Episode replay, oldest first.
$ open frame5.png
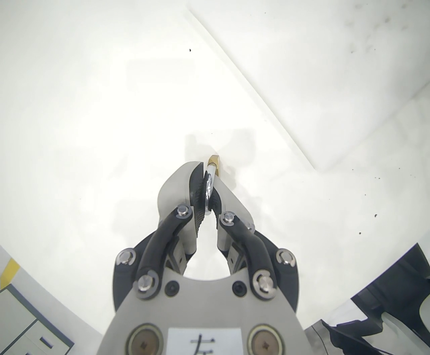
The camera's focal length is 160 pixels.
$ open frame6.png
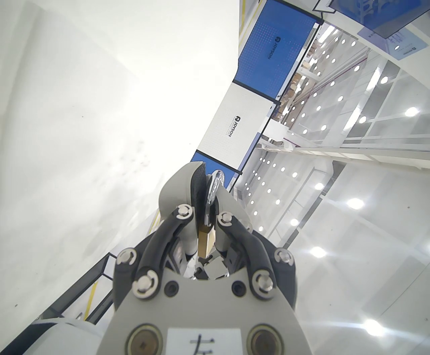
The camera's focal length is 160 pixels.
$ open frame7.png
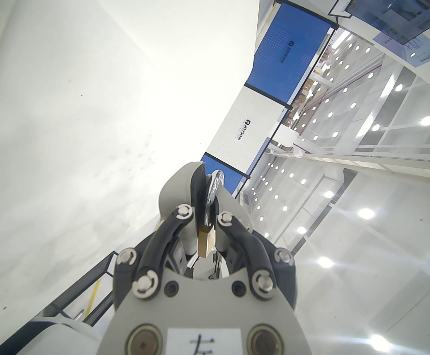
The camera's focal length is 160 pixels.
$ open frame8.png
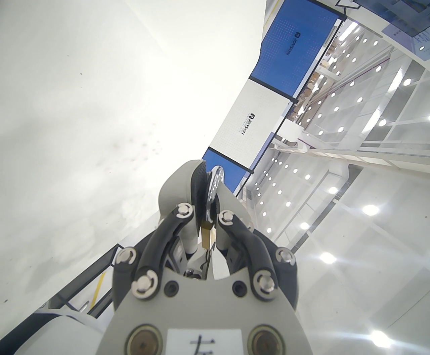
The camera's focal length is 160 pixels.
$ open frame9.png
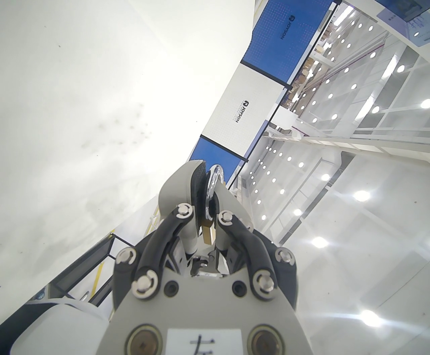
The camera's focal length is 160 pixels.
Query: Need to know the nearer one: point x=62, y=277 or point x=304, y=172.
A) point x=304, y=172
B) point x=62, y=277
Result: B
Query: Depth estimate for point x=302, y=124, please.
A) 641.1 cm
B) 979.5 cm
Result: B
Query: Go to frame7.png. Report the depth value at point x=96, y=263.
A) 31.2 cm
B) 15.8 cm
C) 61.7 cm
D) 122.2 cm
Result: A
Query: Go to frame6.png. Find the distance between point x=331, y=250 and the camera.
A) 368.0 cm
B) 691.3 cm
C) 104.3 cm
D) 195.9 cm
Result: B
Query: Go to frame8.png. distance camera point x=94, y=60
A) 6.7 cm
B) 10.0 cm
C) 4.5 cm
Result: B
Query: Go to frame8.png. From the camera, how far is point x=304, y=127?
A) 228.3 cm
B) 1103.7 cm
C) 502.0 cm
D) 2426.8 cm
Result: B
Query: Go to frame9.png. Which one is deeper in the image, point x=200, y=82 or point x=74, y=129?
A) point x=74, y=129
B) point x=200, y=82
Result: B
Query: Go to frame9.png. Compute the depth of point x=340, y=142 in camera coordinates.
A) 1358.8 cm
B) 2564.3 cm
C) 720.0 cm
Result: C
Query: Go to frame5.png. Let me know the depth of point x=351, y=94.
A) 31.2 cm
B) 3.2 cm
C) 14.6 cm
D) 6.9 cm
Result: C
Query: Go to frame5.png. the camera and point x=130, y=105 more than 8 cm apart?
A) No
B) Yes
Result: B
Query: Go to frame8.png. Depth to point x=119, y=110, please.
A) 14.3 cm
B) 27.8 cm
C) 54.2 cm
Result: A
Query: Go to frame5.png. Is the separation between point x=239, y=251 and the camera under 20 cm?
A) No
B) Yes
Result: B
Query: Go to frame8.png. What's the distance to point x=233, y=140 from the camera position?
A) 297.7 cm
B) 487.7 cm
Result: A
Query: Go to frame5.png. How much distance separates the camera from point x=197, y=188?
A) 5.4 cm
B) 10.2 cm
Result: B
